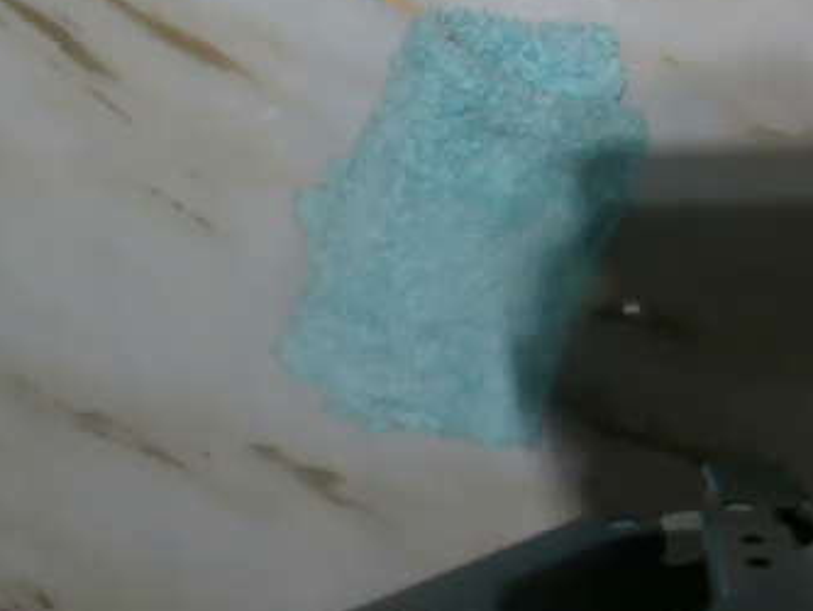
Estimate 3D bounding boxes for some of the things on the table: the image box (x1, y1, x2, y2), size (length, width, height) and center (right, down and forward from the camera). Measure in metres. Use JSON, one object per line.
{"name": "teal cloth", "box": [276, 10, 647, 445], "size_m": [0.163, 0.110, 0.060], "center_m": [0.016, -0.027, 0.399]}

